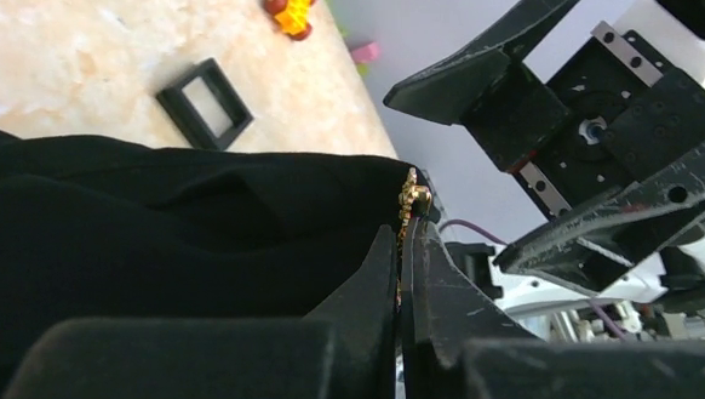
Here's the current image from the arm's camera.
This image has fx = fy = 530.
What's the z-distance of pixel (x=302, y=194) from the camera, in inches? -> 7.3 in.
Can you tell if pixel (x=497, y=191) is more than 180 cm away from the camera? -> No.
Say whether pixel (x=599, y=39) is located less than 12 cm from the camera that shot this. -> No.
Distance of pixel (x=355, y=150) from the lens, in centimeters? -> 71.2 cm.
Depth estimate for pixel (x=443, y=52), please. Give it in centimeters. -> 79.9 cm.
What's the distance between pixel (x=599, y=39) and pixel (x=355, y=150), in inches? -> 18.6 in.
